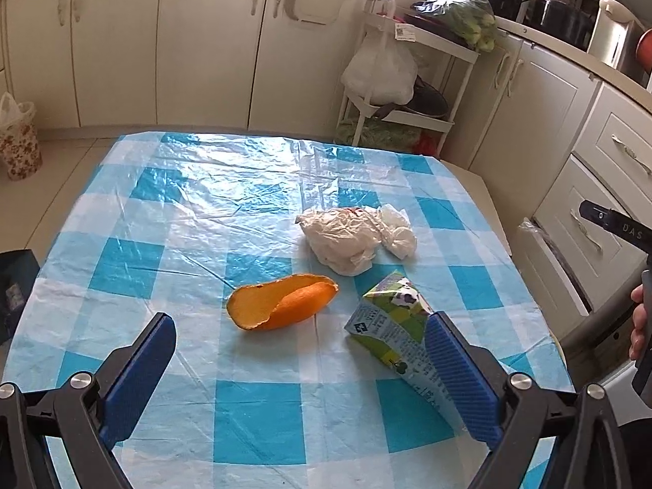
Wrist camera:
Input: Answer farther or closer: relative to the camera, which way must the small paper wad at (397, 231) move to reach the milk carton at (394, 340)? Return JSON.
Output: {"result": "closer"}
Input: In this image, would the orange peel at (282, 308) be right or left of the small paper wad at (397, 231)? Return JSON.
Output: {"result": "left"}
Input: Does the orange peel at (282, 308) measure over 7 cm across? Return JSON.
Output: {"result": false}
Input: Direction check: does moving the orange peel at (282, 308) to the milk carton at (394, 340) mean going left or right in the image? Return JSON.
Output: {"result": "right"}
Input: Is the orange peel at (282, 308) down or up from the small paper wad at (397, 231), going by the image? Return JSON.
Output: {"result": "down"}
Input: the move from the milk carton at (394, 340) to the crumpled plastic bag at (344, 240) in camera left/right, up/down, forward/back? (in cm) Use signs: + is right and up and forward. Return JSON.
Output: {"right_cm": -2.9, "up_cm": 6.7, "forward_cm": 5.5}
